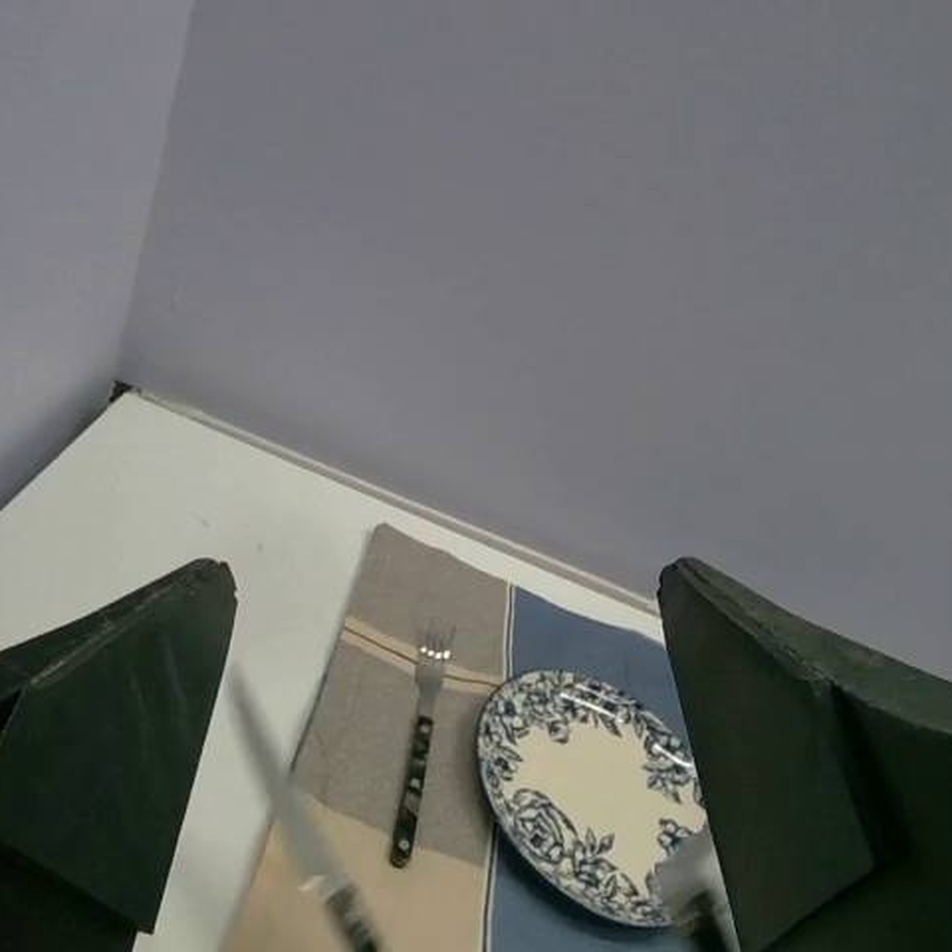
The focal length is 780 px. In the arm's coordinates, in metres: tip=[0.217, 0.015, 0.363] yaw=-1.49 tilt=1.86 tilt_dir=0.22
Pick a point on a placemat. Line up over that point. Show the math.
Placemat: pixel (465, 897)
Going straight down, the gripper lands: below the picture
Gap right in the picture ≈ 0.156 m
Gap up in the picture ≈ 0.153 m
Picture right, in the arm's axes = (cos(yaw), sin(yaw)) = (cos(-1.49), sin(-1.49)) = (0.081, -0.997)
Picture up, in the arm's axes = (-sin(yaw), cos(yaw)) = (0.997, 0.081)
Move = gap right * picture right + gap up * picture up = 0.156 * (0.081, -0.997) + 0.153 * (0.997, 0.081) = (0.165, -0.143) m
Target = tip + move = (0.217, 0.015) + (0.165, -0.143) = (0.382, -0.128) m
Length of the move = sqrt(0.165^2 + (-0.143)^2) = 0.218 m
Lined up before the move (within 0.02 m)? 0.218 >= 0.02, so no
